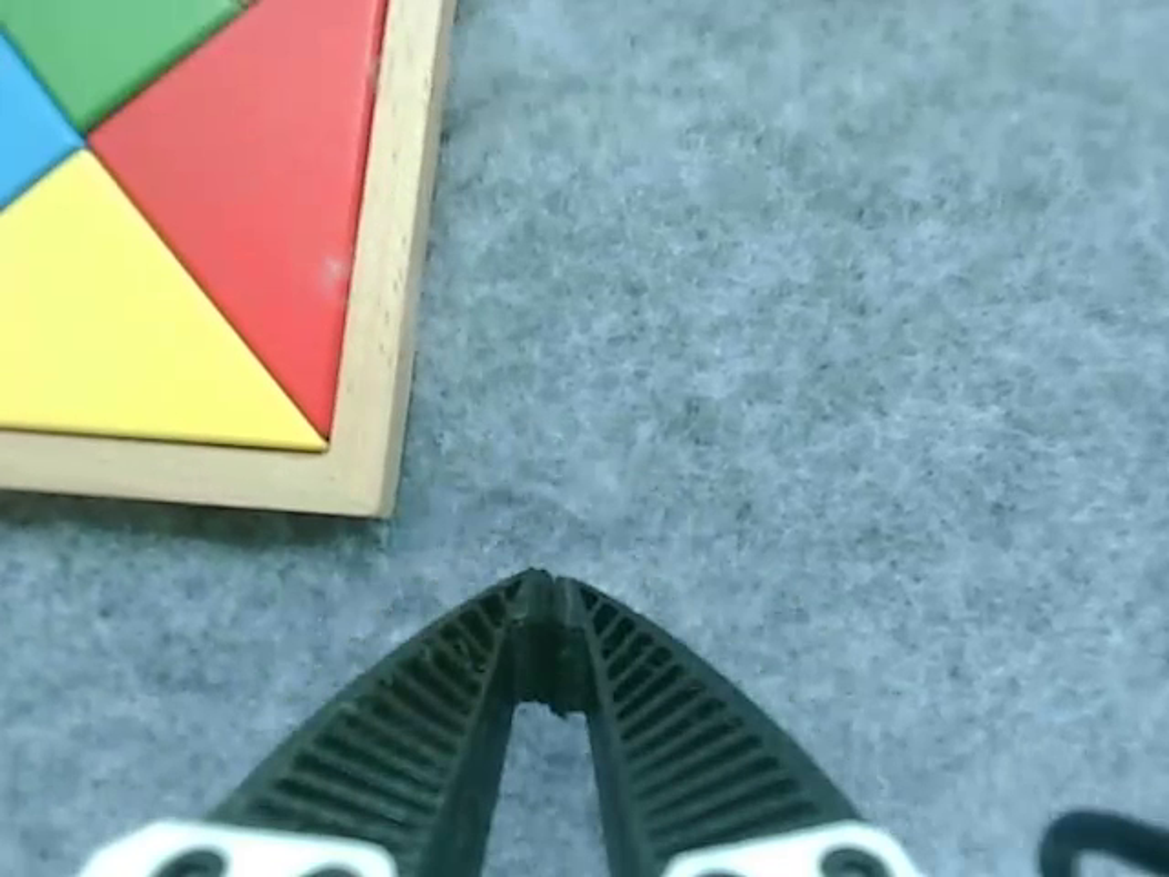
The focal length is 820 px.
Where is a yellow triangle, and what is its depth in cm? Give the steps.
Location: (115, 346)
Edges: (36, 430), (203, 296)
Size in pixels = sqrt((203 - 36)^2 + (430 - 296)^2) = 214 px
Real size: about 3.4 cm
Depth = focal length * real size / size in pixels = 820 * 3.4 / 214 = 13.0 cm
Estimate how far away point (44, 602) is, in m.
0.14
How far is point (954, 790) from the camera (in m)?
0.13
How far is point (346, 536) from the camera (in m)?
0.14
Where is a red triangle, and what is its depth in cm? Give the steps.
Location: (238, 154)
Edges: (124, 187), (356, 217)
Size in pixels = sqrt((356 - 124)^2 + (217 - 187)^2) = 234 px
Real size: about 3.9 cm
Depth = focal length * real size / size in pixels = 820 * 3.9 / 234 = 13.7 cm
